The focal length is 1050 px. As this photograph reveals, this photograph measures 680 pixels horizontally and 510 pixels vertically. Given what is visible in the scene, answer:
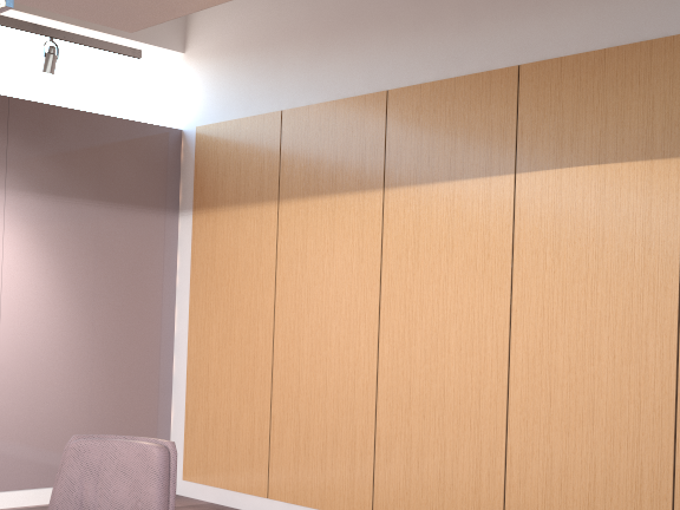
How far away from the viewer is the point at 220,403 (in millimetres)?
8215

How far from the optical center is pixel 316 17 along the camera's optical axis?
774cm

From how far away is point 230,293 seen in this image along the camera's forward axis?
8216mm

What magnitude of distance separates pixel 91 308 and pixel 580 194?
4.05 m

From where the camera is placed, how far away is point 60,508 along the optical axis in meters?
4.01

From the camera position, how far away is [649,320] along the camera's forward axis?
562 centimetres

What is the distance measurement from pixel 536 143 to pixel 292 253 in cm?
222

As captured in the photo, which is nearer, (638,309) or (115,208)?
(638,309)

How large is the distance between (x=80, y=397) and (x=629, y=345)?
438 cm

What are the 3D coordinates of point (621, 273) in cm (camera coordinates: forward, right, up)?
(576, 155, -10)

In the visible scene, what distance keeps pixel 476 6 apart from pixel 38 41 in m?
3.63

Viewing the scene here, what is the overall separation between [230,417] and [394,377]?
1.77 meters

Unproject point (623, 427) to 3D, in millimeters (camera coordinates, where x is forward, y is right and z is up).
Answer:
(5667, 1547, -942)

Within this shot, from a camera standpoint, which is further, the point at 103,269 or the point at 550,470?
the point at 103,269

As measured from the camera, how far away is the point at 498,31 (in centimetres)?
652

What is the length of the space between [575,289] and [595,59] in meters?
1.31

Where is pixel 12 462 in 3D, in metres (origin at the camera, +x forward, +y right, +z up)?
(7.68, -2.43, -1.54)

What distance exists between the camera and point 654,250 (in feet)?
18.5

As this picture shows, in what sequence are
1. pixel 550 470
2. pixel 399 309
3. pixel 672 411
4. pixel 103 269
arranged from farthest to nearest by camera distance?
pixel 103 269, pixel 399 309, pixel 550 470, pixel 672 411

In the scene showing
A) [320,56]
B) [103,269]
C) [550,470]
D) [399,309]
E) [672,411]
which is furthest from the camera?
[103,269]

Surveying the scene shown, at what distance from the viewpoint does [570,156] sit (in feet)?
19.9

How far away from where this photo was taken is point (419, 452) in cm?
670

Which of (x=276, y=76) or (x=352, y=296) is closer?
(x=352, y=296)
